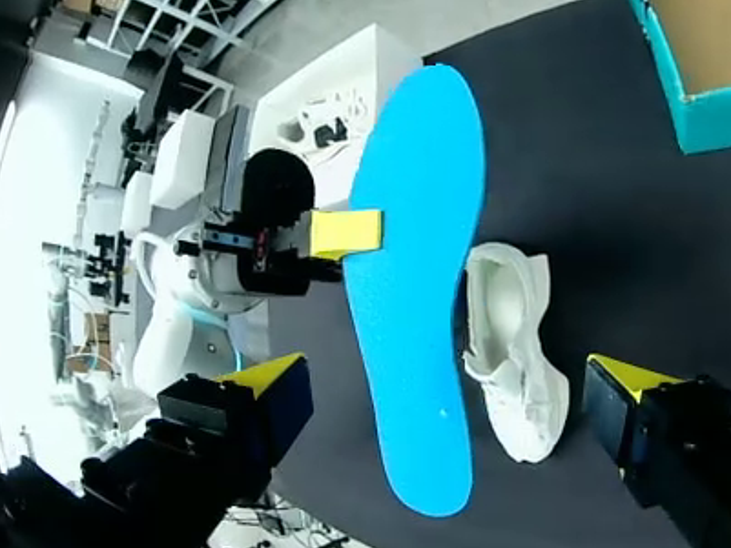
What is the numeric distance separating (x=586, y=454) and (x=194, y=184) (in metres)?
1.444

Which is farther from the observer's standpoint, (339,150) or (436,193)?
(339,150)

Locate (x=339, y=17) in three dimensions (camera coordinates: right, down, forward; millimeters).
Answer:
(-260, -1718, 2191)

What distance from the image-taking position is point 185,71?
2.986 metres

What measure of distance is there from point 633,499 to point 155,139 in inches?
149.22

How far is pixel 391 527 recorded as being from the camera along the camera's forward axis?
636mm

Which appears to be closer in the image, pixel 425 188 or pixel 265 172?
pixel 425 188

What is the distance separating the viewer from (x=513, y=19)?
1294mm

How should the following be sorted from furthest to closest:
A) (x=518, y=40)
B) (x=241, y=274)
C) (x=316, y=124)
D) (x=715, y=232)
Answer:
(x=316, y=124) → (x=518, y=40) → (x=715, y=232) → (x=241, y=274)

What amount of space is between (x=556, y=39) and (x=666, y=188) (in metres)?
0.296

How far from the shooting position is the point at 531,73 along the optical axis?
486 mm

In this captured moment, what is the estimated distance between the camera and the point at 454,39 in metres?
1.505

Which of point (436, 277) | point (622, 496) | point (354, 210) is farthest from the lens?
point (622, 496)

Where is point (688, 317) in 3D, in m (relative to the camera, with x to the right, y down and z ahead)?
(0.368, 0.067, 0.330)

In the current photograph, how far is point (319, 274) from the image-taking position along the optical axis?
293mm

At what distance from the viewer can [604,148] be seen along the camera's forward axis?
0.410 m

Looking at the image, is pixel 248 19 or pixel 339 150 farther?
pixel 248 19

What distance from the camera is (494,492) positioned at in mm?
495

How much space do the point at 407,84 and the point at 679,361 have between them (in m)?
0.429

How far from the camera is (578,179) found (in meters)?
0.436

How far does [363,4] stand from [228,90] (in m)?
1.835

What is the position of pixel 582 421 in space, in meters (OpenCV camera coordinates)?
(0.268, 0.204, 0.415)

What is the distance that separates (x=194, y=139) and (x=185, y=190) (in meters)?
0.198
